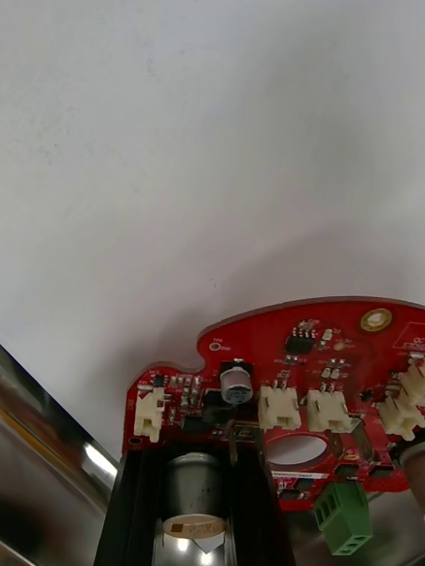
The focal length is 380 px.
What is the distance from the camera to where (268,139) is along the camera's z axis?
9.9 centimetres

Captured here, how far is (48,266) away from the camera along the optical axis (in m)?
0.097

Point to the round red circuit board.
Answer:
[264,343]

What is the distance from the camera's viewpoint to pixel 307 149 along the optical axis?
0.102m

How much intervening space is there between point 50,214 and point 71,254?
1.1 cm

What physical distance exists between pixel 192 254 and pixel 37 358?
0.170ft

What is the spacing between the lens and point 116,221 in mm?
97

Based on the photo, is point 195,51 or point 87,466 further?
point 87,466

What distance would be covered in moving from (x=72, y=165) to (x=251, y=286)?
0.189 ft

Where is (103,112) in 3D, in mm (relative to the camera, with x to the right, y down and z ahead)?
(-26, -40, 88)

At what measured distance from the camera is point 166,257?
103 millimetres

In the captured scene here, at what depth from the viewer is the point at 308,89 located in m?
0.097

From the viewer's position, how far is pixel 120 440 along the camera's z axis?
0.387 feet

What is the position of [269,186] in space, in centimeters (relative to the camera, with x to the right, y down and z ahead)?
(1.5, -2.6, 10.3)

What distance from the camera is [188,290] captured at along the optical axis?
0.352 ft

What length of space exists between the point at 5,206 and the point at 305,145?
0.255 feet

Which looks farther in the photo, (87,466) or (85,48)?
(87,466)
